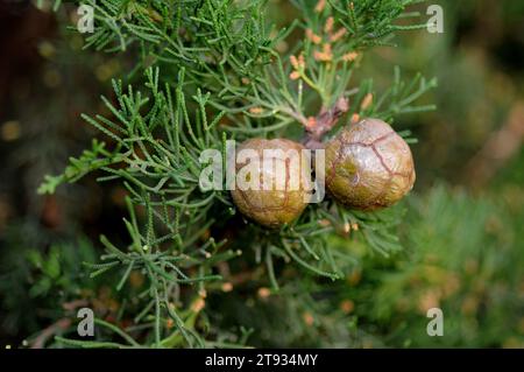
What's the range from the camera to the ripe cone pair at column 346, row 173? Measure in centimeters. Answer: 33.6 centimeters.
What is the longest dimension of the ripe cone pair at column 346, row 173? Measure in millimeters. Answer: 61 millimeters.
